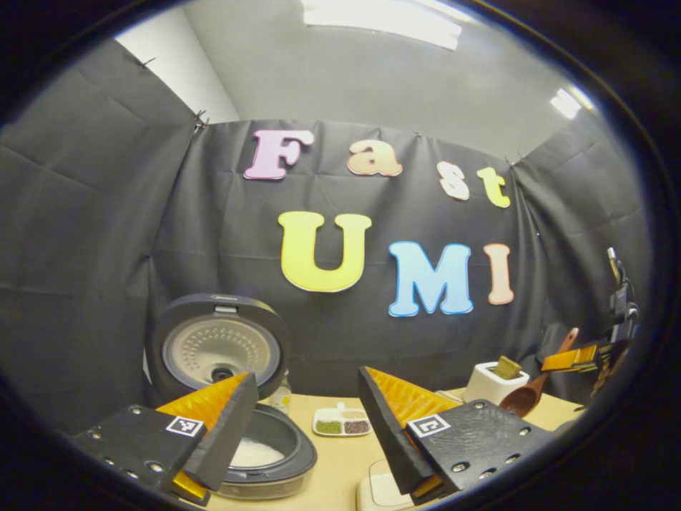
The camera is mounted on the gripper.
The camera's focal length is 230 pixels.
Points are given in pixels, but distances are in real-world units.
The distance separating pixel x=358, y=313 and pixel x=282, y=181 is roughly 686mm.
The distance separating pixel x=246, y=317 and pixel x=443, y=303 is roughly 767mm.
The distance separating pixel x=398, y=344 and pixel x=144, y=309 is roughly 1011mm.
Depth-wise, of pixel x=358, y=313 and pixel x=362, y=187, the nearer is pixel x=358, y=313.
